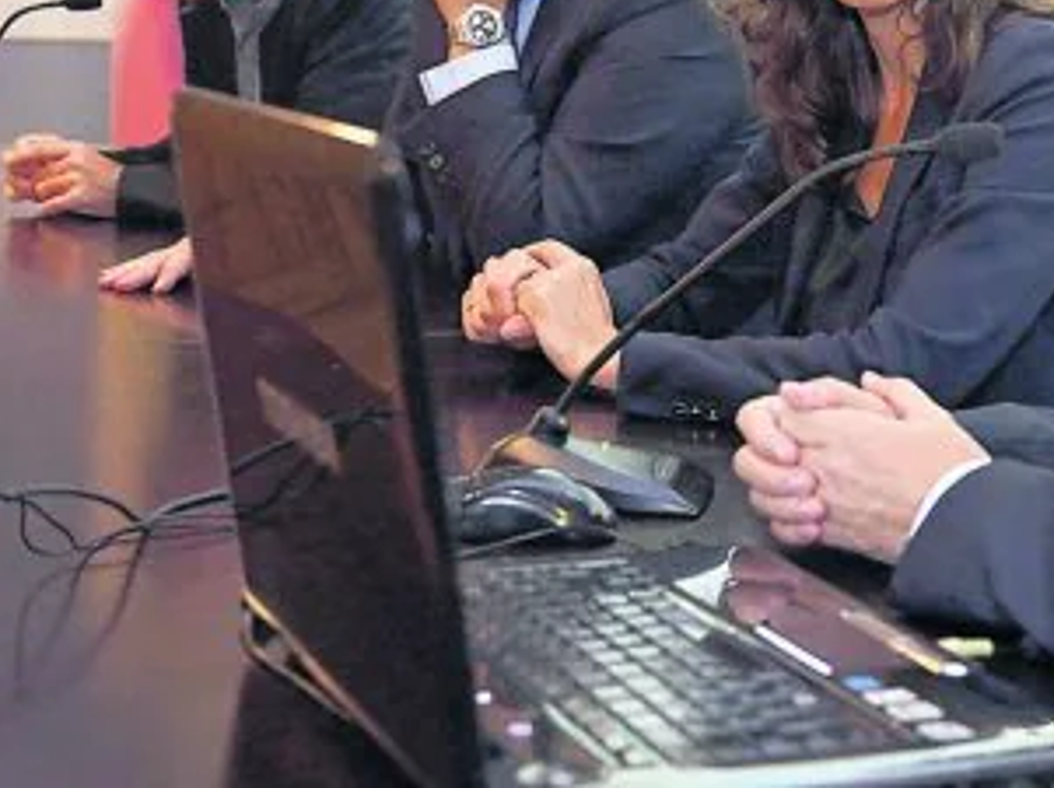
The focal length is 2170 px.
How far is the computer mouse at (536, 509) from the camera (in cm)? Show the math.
Edges: (453, 520), (615, 514)
Actual size ≈ 9.1 cm
Apparent size = sqrt((615 - 453)^2 + (520 - 514)^2) = 162 px
Depth = focal length * actual size / apparent size = 2170 * 9.1 / 162 = 121.9 cm
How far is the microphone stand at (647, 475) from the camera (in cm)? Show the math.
Edges: (593, 496), (990, 122)
Actual size ≈ 34.7 cm
Apparent size = sqrt((990 - 593)^2 + (496 - 122)^2) = 545 px
Depth = focal length * actual size / apparent size = 2170 * 34.7 / 545 = 138.2 cm
